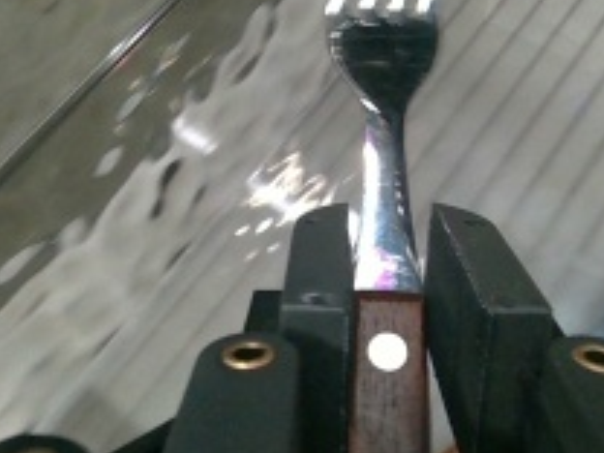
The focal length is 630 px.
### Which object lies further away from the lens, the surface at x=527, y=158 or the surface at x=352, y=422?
The surface at x=527, y=158

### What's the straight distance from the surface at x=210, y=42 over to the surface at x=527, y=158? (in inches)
Roughly 3.8 in

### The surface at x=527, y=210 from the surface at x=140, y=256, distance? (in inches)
Roughly 4.2 in

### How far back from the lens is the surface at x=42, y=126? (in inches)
Roughly 6.4 in

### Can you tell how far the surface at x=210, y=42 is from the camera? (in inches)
Roughly 7.0 in

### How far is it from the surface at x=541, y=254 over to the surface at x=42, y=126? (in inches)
Roughly 5.3 in

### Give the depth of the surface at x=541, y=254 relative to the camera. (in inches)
Roughly 6.6 in

